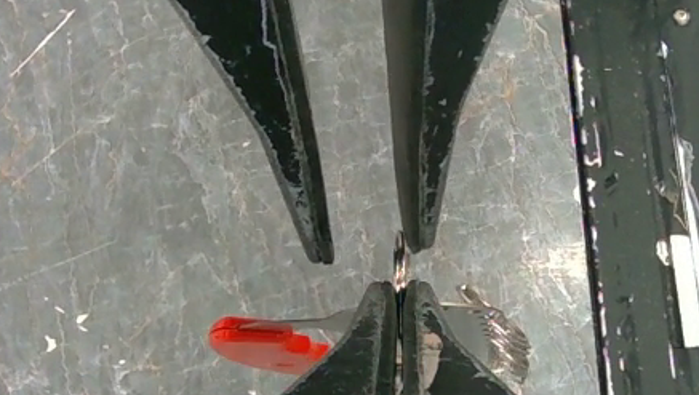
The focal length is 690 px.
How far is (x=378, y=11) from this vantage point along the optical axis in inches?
20.01

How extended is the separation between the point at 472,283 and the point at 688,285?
0.132 metres

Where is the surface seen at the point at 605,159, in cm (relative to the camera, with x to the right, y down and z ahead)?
(16.8, -2.5, 44.2)

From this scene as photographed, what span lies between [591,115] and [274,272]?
235 mm

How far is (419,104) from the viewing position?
0.114 m

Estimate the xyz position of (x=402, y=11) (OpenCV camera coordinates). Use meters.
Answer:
(0.009, -0.029, 0.110)

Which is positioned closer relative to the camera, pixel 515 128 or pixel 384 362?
pixel 384 362

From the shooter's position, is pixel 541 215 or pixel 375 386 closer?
pixel 375 386

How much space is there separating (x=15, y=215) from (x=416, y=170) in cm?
44.9

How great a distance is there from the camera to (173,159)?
1.625 feet

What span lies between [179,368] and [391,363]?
1.220ft

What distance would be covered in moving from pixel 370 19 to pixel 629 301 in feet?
0.873

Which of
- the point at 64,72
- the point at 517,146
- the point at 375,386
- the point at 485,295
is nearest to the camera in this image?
the point at 375,386

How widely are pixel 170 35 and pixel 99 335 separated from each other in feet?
0.729

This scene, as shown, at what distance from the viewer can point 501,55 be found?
47.9 centimetres

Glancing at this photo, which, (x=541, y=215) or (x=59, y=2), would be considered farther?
(x=59, y=2)

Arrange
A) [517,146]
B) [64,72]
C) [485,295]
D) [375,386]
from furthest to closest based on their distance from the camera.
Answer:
1. [64,72]
2. [517,146]
3. [485,295]
4. [375,386]

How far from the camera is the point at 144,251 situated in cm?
47.6

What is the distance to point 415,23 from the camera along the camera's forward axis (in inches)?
4.09

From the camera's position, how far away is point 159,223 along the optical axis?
0.481 meters

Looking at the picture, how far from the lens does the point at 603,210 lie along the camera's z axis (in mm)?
432

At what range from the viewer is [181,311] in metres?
0.459

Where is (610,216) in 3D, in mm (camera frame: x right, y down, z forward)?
(167, 12, 429)
